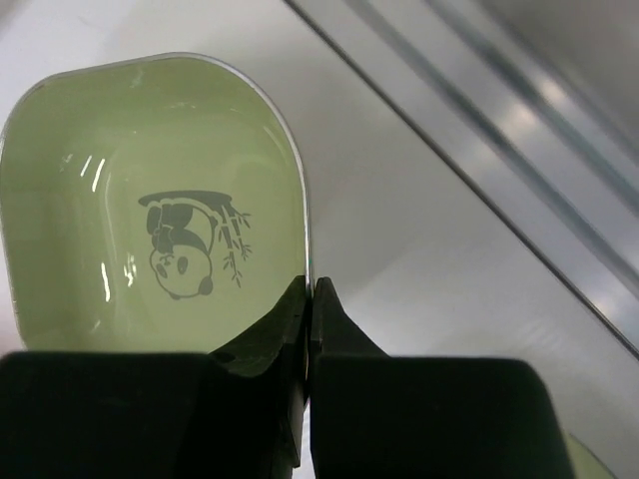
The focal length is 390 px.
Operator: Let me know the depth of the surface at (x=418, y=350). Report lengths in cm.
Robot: It's about 21.4 cm away.
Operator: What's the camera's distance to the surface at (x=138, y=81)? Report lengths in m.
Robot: Depth: 0.156 m.
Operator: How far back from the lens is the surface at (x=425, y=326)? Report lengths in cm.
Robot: Estimated at 21.2 cm.
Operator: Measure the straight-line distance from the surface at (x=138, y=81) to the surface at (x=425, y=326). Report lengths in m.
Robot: The distance is about 0.180 m.
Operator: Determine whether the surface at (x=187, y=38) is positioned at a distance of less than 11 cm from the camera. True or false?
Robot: False
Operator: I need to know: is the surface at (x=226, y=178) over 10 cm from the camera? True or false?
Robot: True
